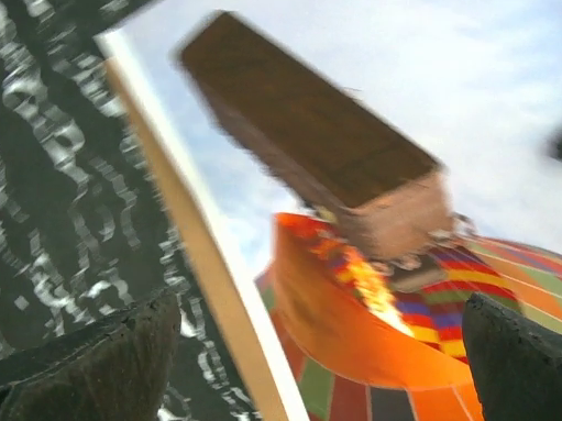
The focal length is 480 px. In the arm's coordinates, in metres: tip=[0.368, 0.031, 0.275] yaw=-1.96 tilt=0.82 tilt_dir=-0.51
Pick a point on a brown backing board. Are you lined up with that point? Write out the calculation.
Brown backing board: at (213, 275)
Going straight down, the gripper lands at: (285, 245)
Error right in the picture ≈ -0.058 m
Error up in the picture ≈ -0.028 m
Picture right, in the arm's axes = (cos(yaw), sin(yaw)) = (cos(-1.96), sin(-1.96)) = (-0.379, -0.925)
Picture up, in the arm's axes = (-sin(yaw), cos(yaw)) = (0.925, -0.379)
Move = error right · picture right + error up · picture up = -0.058 · (-0.379, -0.925) + (-0.028) · (0.925, -0.379) = (-0.004, 0.064) m
Target = tip + move = (0.368, 0.031) + (-0.004, 0.064) = (0.364, 0.095) m
Length of the move = √((-0.004)² + 0.064²) = 0.064 m
Lined up (within 0.02 m)? 0.064 ≥ 0.02, so no
